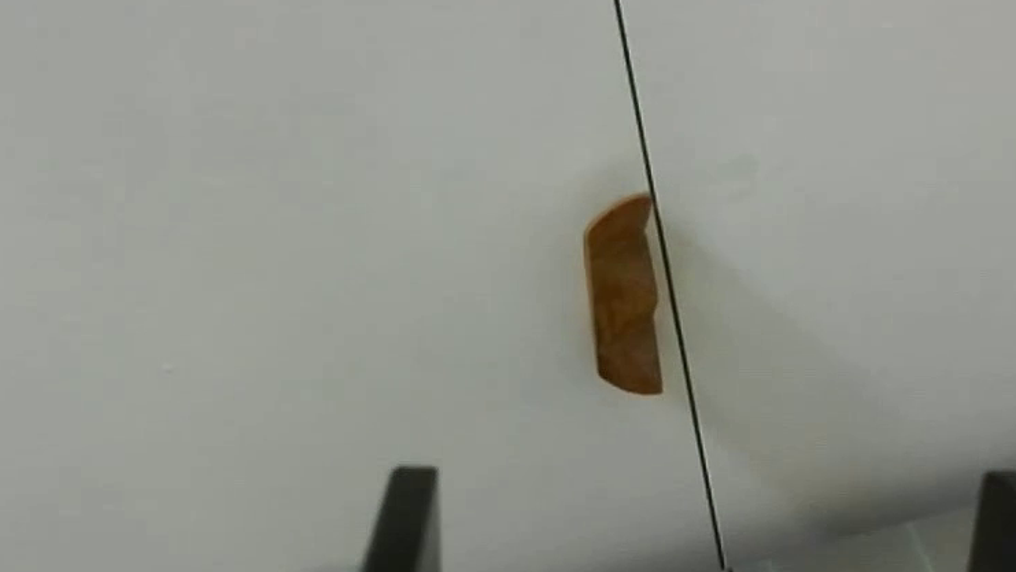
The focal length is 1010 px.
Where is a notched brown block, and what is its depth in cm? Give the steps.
Pixel: (620, 261)
Endpoints: (615, 203), (629, 391)
Span in pixels = sqrt((629 - 615)^2 + (391 - 203)^2) = 189 px
Physical span ≈ 6.7 cm
Distance = focal length * physical span / span in pixels = 1010 * 6.7 / 189 = 35.8 cm
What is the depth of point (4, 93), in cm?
33.8
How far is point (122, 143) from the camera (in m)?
0.346
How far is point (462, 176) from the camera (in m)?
0.354
